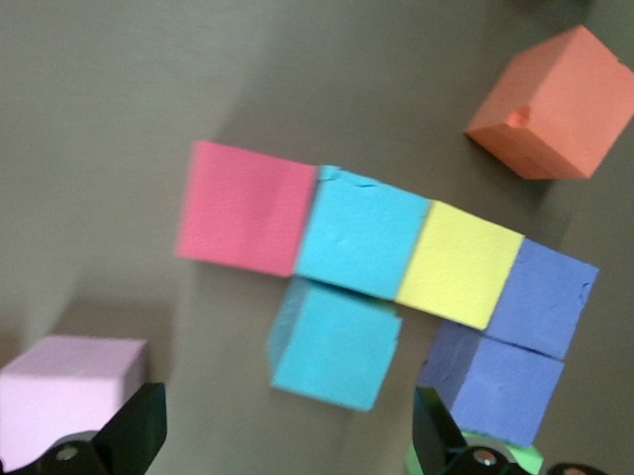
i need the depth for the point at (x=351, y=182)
0.218 m
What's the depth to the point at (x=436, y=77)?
0.280 m
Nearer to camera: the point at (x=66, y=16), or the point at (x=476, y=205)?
The point at (x=66, y=16)
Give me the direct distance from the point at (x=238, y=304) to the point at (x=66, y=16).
0.195 m
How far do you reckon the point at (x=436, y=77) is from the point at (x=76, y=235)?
0.251 m
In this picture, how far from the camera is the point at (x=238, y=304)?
0.279 m
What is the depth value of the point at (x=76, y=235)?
0.256 m
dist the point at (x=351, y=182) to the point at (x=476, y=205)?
0.124 m
